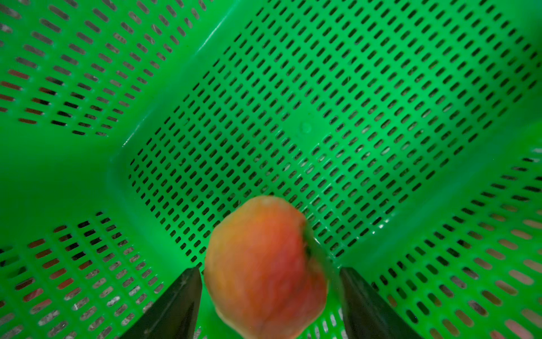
I need to know which of the spot at 298,228 and the spot at 256,182 is farther from the camera. Tell me briefly. Answer: That would be the spot at 256,182.
the depth at the spot at 296,51? Measure in centimeters. Tell me briefly. Answer: The depth is 14.0 cm.
Tell me the distance from the camera to the spot at 256,173. Measure in centimeters. Tell me briefly. Answer: Its depth is about 14.8 cm.
How much distance separates the camera from the spot at 177,123? Measure in centimeters. Tell me briefly. Answer: I'd say 15.1 cm.
Looking at this photo, what's the depth of the spot at 480,10? Measure in centimeters. Tell me briefly. Answer: I'd estimate 12.3 cm.
What depth would a depth sensor at the camera report for the spot at 314,114? Measure in centimeters. Tell me briefly. Answer: About 13.8 cm from the camera.
